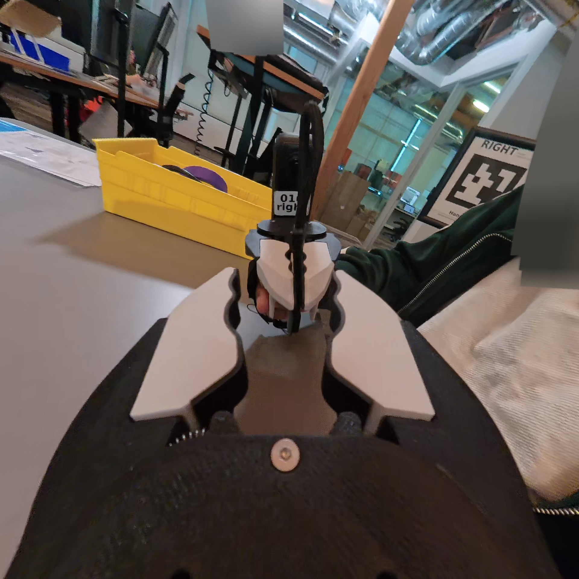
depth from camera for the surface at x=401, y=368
roughly 7.2 centimeters
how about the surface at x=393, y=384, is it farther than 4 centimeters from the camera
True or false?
true
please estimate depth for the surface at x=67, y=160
roughly 49.9 centimeters
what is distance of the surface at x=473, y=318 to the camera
roughly 28.9 centimeters
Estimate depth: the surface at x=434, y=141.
roughly 345.1 centimeters
